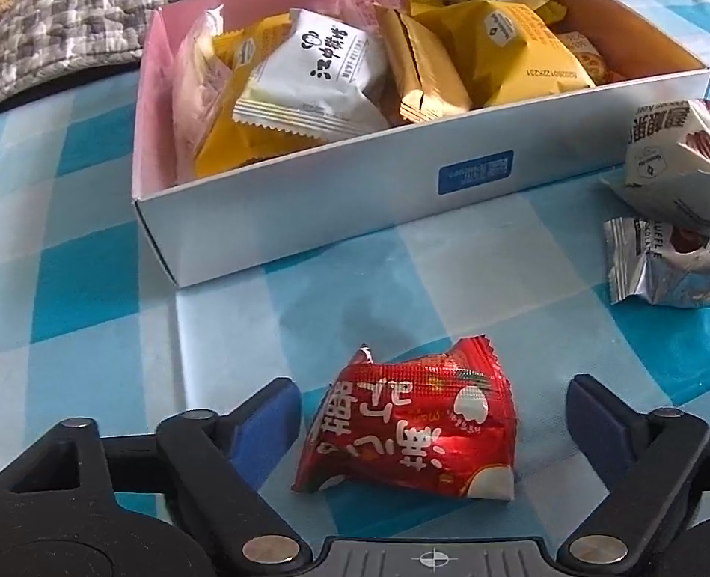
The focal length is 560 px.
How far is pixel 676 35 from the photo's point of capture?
314mm

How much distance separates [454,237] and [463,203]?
0.02 metres

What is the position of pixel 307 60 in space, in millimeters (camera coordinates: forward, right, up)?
(214, -21, 92)

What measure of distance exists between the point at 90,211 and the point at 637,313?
0.820ft

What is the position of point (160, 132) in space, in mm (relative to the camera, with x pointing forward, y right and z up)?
(239, -91, 69)

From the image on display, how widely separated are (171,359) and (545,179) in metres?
0.17

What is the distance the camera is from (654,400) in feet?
0.52

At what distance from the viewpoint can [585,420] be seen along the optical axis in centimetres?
12.3

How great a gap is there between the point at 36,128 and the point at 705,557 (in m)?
0.39

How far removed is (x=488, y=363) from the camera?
0.487 ft

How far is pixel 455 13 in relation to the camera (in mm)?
251

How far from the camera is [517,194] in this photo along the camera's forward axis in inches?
8.84

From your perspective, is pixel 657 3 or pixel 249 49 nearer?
pixel 249 49

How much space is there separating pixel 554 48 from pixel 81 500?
237 mm

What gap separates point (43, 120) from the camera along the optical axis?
321 millimetres

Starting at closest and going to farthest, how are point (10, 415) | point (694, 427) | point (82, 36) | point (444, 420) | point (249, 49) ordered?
point (694, 427) → point (444, 420) → point (10, 415) → point (249, 49) → point (82, 36)

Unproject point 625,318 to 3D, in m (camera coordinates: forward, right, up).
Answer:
(0.179, 0.094, -0.012)

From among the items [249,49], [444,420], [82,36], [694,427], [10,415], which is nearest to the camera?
[694,427]

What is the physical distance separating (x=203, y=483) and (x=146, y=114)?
0.19m

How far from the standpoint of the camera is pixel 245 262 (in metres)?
0.21

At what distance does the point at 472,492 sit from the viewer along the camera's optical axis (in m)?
0.14

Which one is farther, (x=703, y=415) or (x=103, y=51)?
(x=103, y=51)

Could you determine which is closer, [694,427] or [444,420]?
[694,427]
